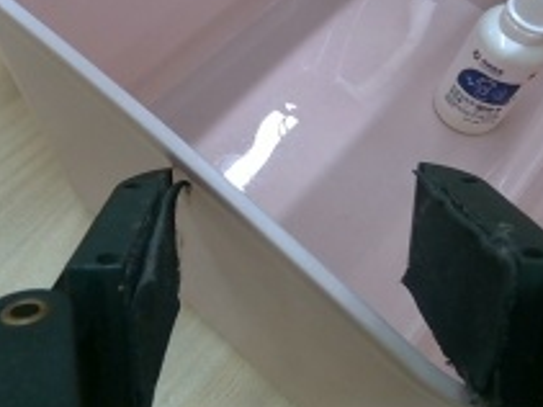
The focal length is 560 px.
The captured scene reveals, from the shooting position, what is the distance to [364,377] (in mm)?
100

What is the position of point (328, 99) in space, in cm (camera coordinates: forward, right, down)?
(24.9, 2.5, -4.7)

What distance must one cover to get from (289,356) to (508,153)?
0.15 m

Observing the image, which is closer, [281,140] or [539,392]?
[539,392]

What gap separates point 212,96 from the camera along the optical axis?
24.2 centimetres

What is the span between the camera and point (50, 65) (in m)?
0.11

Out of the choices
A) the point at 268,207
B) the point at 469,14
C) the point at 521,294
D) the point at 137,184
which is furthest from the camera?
the point at 469,14

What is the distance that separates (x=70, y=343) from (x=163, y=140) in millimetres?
40

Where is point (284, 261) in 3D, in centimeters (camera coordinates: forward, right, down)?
(8.9, 0.2, 0.9)

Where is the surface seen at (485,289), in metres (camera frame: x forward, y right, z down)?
(0.078, 0.029, 0.012)

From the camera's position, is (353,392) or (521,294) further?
(353,392)

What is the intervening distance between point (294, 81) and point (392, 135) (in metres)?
0.05

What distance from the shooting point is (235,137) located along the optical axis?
0.772ft

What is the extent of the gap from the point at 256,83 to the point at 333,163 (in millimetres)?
51

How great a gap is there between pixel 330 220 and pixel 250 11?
0.348 ft

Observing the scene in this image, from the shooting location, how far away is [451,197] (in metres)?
0.09

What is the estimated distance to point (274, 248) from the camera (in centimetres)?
8.7

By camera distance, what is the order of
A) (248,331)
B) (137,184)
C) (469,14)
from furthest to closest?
(469,14)
(248,331)
(137,184)

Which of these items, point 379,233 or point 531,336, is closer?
point 531,336

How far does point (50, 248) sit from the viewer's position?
21.1 centimetres

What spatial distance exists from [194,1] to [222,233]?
0.508 ft

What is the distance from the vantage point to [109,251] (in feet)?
0.24

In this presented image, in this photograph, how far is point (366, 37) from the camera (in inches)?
10.46
